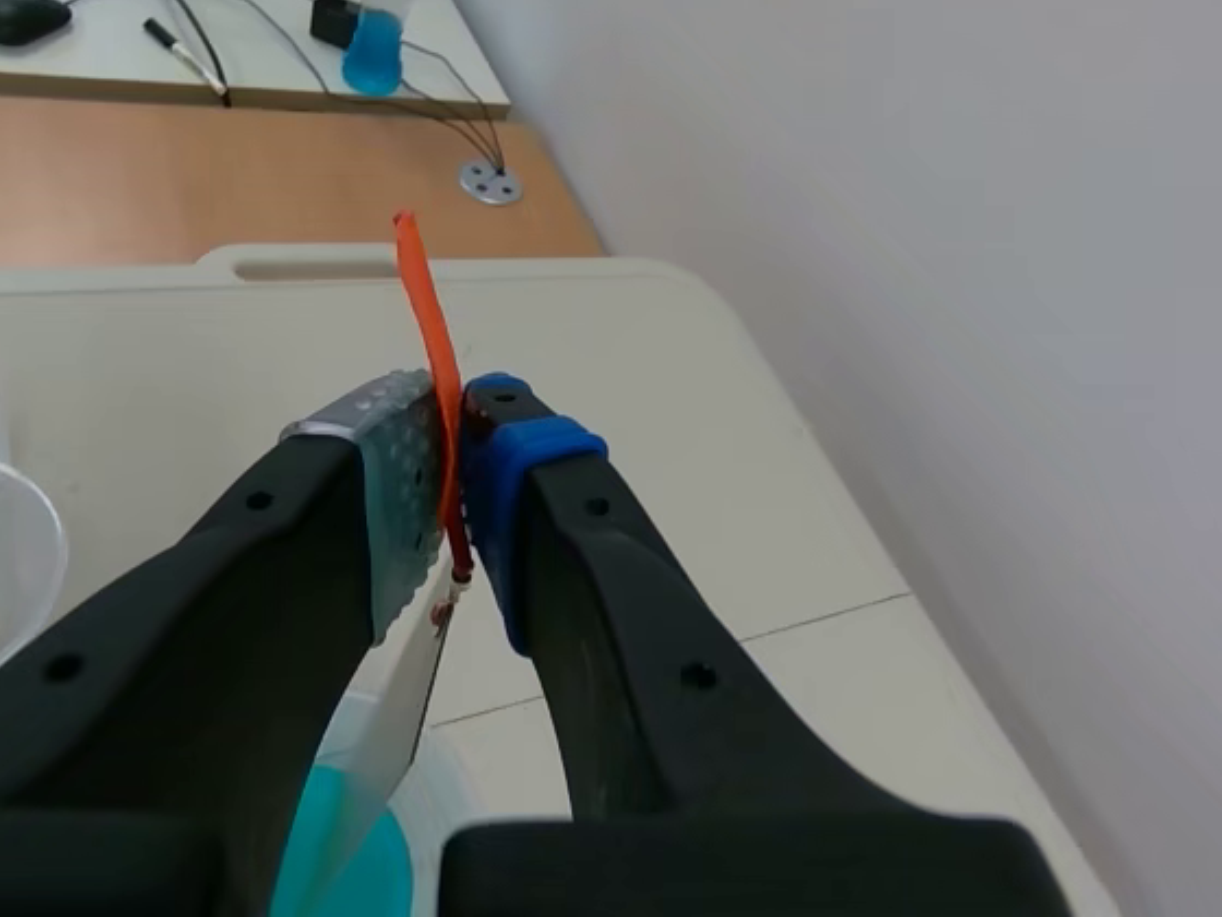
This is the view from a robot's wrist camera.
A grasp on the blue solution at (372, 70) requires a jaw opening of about 6.2 centimetres.
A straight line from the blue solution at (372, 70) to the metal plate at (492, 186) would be 19.6 centimetres long.
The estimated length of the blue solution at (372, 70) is 9.1 centimetres.
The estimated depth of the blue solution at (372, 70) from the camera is 97.1 centimetres.
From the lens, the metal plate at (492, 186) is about 95.2 centimetres away.
